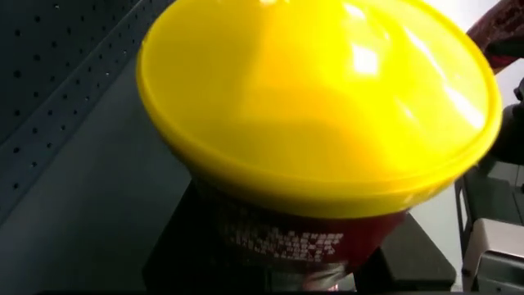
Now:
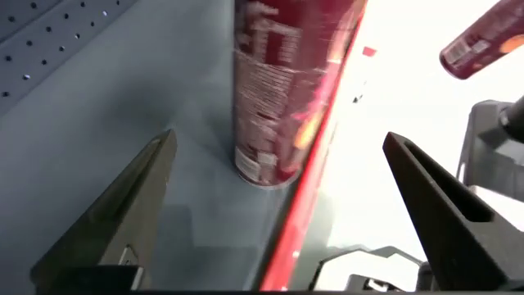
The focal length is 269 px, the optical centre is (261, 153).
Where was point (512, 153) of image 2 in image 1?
[505, 175]
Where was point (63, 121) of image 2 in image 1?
[26, 282]
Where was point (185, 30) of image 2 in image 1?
[155, 127]
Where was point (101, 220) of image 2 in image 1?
on the gripper
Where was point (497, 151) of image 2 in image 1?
[490, 175]
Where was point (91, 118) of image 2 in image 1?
[62, 268]
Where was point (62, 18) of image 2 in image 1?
[12, 152]
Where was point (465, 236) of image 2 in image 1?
on the gripper
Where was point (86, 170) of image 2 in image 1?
out of view
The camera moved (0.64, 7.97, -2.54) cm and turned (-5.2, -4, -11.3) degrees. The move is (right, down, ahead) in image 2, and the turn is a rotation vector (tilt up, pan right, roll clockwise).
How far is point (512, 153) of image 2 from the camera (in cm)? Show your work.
Same point in image 1: (505, 175)
Lens distortion: small
Without the rotation = (505, 175) rotated by (5.2, 4, 11.3) degrees = (531, 203)
Parallax in y = 203 − 153 = 50 px
Pixels from centre = 203 − 153 = 50 px
Depth = (focal length × move down − pixels from centre × move ahead) ÷ parallax = (269 × 7.97 − 50 × (-2.54)) ÷ 50 = (2143.93 − (-127)) ÷ 50 = 2270.93 ÷ 50 = 45.4 cm
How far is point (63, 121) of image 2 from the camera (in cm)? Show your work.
Same point in image 1: (26, 282)
Lens distortion: small
Without the rotation = (26, 282) rotated by (5.2, 4, 11.3) degrees = (47, 205)
Parallax in y = 205 − 121 = 84 px
Pixels from centre = 205 − 153 = 52 px
Depth = (focal length × move down − pixels from centre × move ahead) ÷ parallax = (269 × 7.97 − 52 × (-2.54)) ÷ 84 = (2143.93 − (-132.08)) ÷ 84 = 2276.01 ÷ 84 = 27.1 cm
